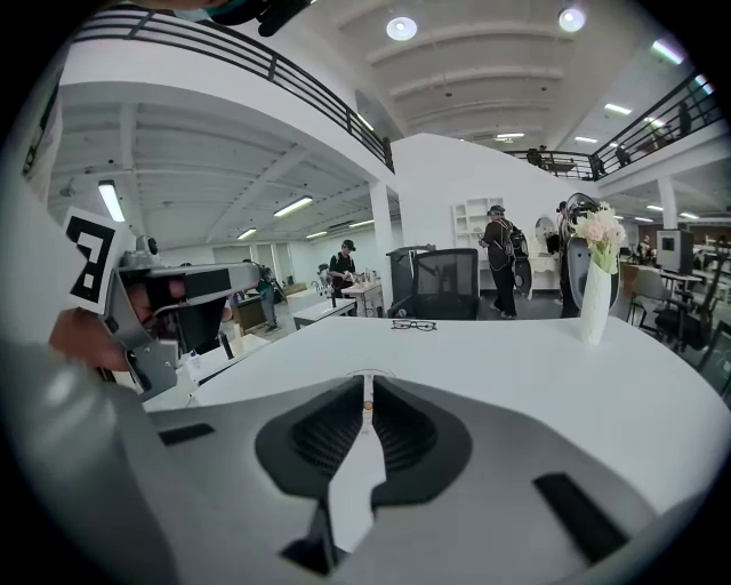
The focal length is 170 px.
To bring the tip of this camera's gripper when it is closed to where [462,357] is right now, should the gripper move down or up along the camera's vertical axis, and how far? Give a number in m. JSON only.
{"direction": "down", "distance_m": 0.100}

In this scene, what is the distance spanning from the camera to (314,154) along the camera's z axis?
211.7cm

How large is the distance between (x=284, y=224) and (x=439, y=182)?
4.828 meters

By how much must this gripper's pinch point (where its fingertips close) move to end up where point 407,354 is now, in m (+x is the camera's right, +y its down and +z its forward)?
(0.105, 0.106, 0.306)

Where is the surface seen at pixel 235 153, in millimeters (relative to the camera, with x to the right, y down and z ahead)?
(-1768, -1847, 1597)

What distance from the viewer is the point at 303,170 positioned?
251.6cm

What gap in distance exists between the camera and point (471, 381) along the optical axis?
0.929 feet

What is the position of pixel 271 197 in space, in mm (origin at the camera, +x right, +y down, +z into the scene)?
(-2109, -2062, 3208)

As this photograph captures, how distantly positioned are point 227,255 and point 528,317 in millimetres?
8636

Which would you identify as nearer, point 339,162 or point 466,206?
point 339,162

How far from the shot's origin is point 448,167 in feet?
9.766

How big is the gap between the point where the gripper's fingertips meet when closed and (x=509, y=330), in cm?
51.8

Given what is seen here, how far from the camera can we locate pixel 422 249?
2577 mm

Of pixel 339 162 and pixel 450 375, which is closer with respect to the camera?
pixel 450 375

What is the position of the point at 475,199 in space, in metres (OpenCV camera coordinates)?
(2.131, -1.824, 2.855)

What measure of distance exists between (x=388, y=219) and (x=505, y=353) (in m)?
3.226

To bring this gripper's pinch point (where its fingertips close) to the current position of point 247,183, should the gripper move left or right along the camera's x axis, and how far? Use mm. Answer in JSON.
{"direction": "left", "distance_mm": 2151}

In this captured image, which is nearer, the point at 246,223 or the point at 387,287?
the point at 387,287

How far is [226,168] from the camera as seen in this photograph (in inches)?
71.29

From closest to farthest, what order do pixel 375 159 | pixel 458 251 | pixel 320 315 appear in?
pixel 458 251 → pixel 320 315 → pixel 375 159

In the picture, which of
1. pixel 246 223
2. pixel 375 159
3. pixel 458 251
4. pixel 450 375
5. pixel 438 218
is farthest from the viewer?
pixel 246 223

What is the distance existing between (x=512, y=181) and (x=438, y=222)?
1794mm

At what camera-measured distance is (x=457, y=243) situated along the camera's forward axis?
128.08 inches

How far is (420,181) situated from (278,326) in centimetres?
484.1

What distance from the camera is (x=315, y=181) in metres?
3.009

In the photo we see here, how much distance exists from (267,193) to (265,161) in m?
1.162

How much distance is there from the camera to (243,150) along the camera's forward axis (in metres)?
1.595
